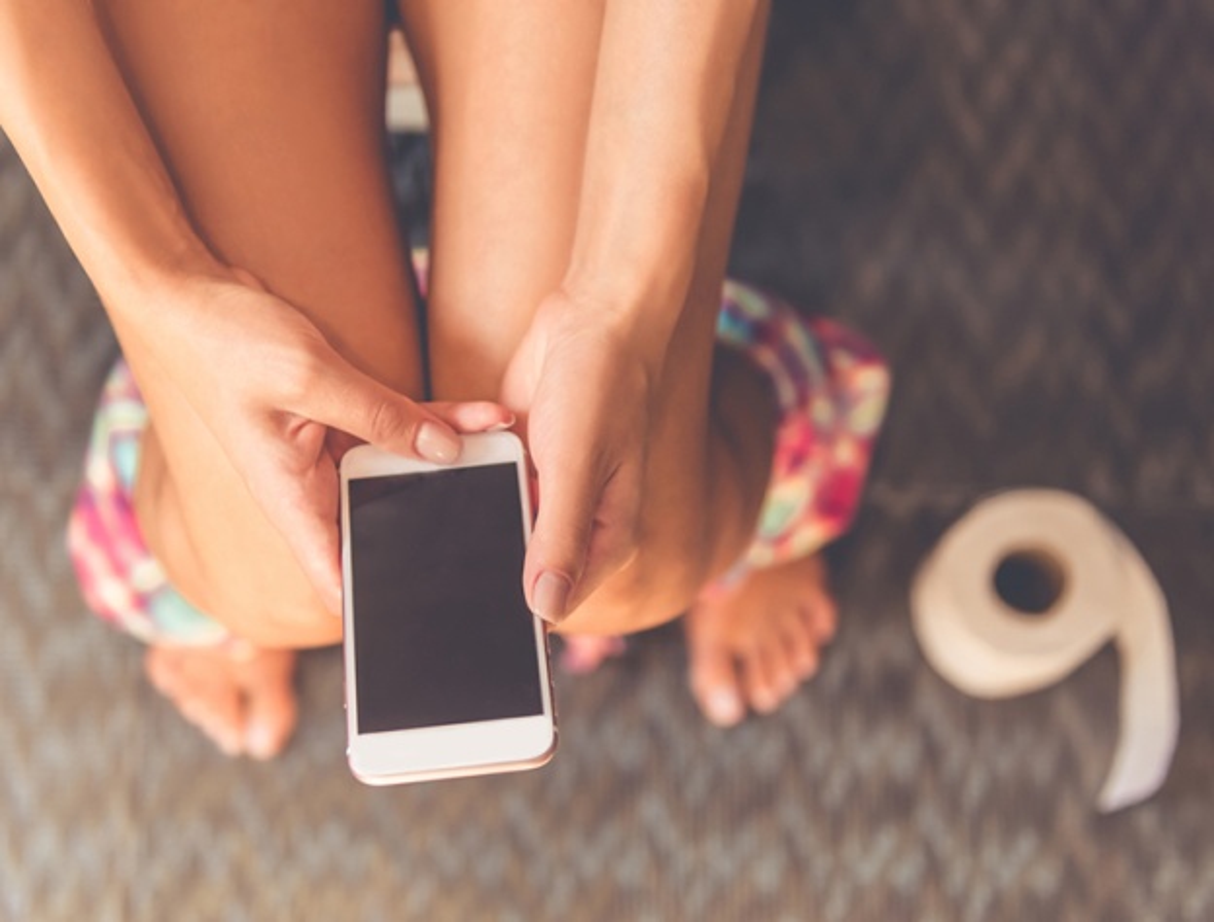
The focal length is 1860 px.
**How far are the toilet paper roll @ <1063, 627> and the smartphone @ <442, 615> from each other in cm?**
33.4

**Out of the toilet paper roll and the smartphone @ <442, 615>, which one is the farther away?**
toilet paper roll

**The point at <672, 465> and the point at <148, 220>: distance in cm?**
22.4

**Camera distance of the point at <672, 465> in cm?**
74.7

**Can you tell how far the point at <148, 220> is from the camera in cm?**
69.1

